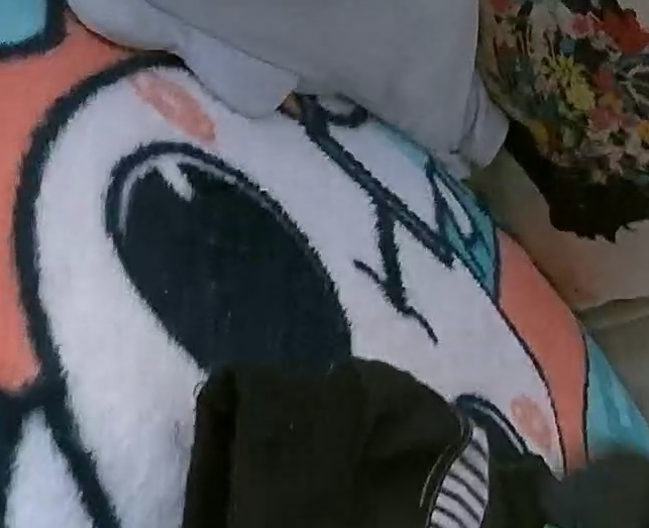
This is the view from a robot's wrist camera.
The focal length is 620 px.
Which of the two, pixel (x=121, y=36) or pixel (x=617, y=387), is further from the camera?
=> pixel (x=617, y=387)
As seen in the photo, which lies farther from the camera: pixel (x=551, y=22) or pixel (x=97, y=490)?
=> pixel (x=551, y=22)
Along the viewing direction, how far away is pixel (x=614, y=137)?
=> 28.7 centimetres
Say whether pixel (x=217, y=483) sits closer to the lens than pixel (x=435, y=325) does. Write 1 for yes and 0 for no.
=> 1
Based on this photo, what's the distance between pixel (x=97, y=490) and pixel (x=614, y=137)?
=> 28.3 centimetres
